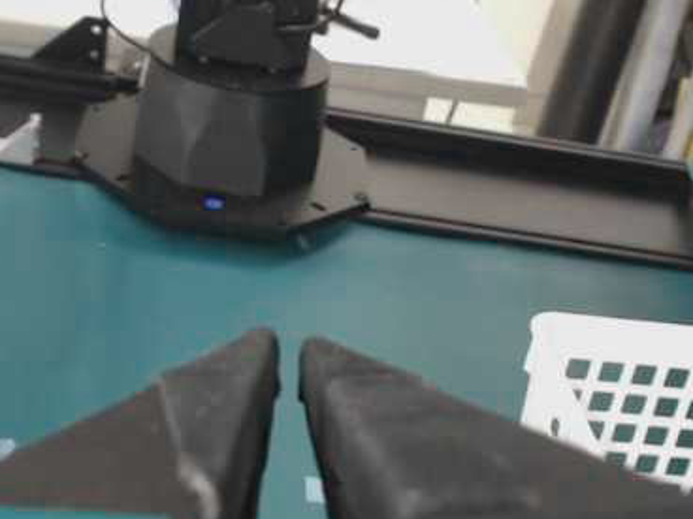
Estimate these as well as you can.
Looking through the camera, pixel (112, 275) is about 0.723 meters away.
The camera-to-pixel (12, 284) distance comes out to 0.693 meters.
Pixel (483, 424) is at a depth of 0.111 meters.
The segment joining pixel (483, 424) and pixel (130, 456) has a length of 0.032 meters.
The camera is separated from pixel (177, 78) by 0.771 meters.
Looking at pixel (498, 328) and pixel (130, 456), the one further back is pixel (498, 328).
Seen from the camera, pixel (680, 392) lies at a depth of 0.557 meters.
